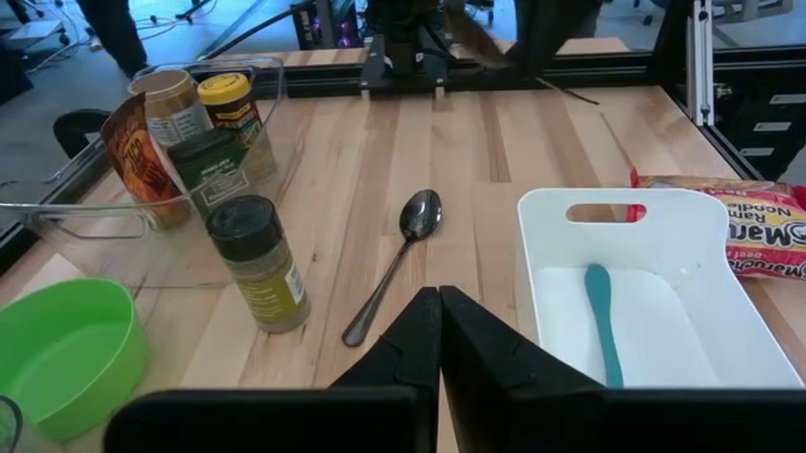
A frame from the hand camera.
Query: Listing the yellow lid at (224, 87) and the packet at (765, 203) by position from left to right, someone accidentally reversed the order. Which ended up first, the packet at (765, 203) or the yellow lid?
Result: The packet.
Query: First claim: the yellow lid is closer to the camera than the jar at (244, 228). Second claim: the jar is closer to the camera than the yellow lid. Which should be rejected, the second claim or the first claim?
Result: The first claim.
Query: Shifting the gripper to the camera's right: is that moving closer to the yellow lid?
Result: No.
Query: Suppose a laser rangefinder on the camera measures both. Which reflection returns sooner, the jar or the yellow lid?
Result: The jar.
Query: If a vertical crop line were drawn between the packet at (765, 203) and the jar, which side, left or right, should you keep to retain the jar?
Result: Left.
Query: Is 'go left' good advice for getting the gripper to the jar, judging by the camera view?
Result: Yes.
